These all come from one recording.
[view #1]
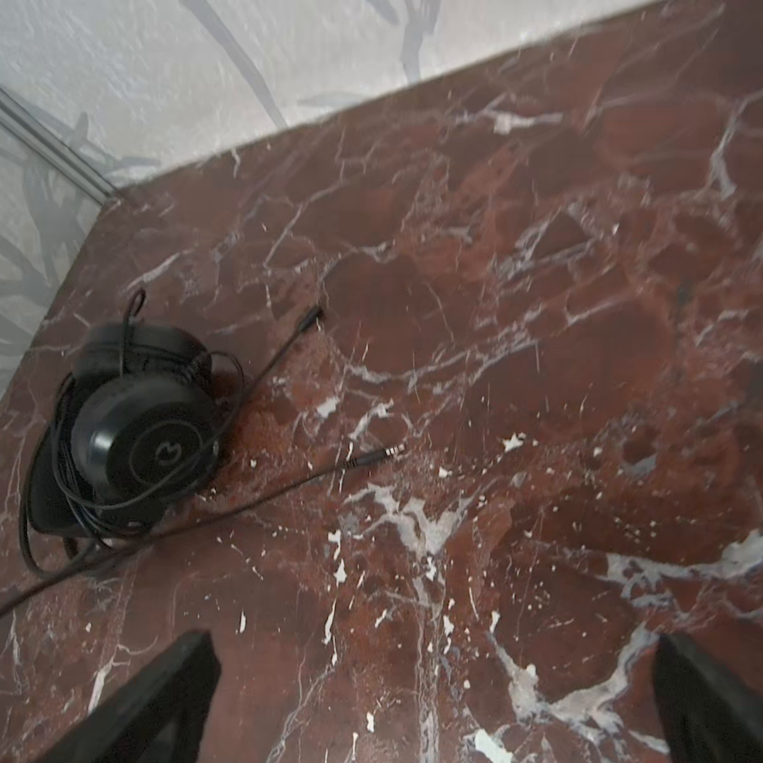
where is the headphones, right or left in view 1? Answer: left
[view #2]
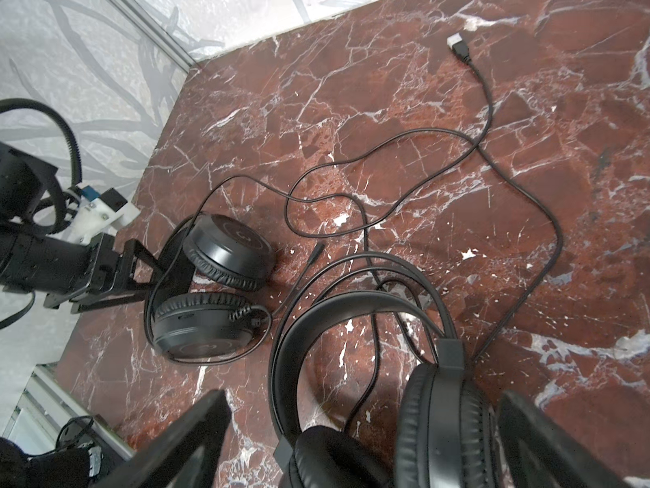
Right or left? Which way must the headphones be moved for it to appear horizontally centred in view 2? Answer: left
